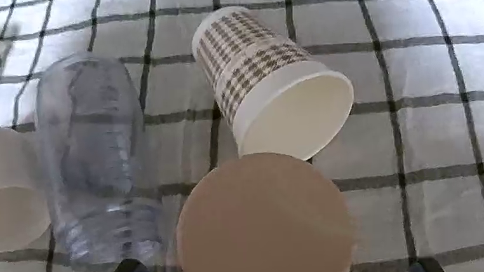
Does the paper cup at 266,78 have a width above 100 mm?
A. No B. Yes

A.

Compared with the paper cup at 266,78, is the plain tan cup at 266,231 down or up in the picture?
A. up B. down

B.

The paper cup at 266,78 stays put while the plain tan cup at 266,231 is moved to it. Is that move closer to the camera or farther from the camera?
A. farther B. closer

A.

